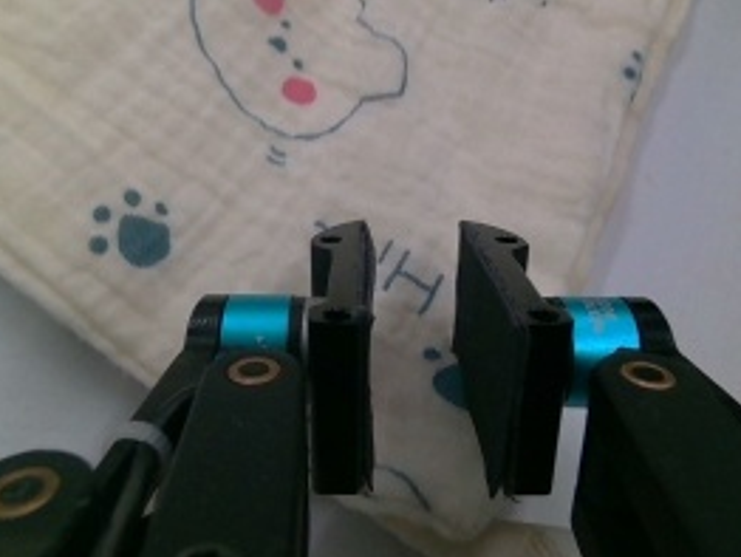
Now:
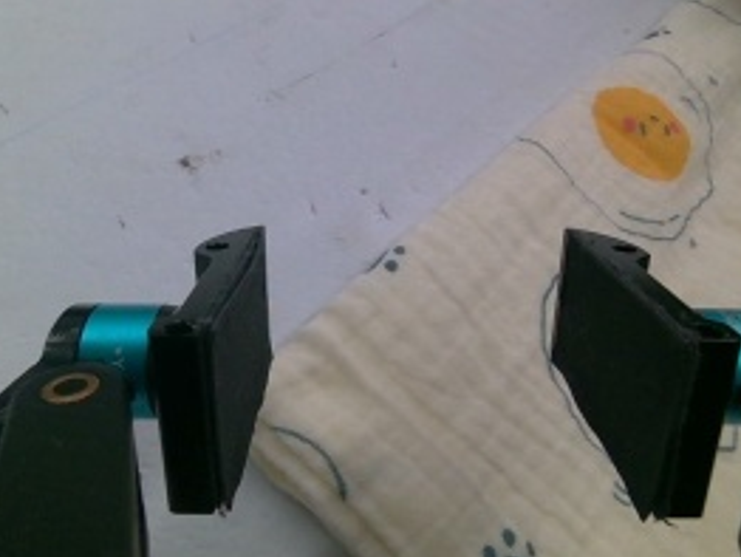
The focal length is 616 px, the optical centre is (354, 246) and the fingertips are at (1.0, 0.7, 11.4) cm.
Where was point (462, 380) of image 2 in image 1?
[87, 48]
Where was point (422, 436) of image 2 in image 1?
[27, 100]
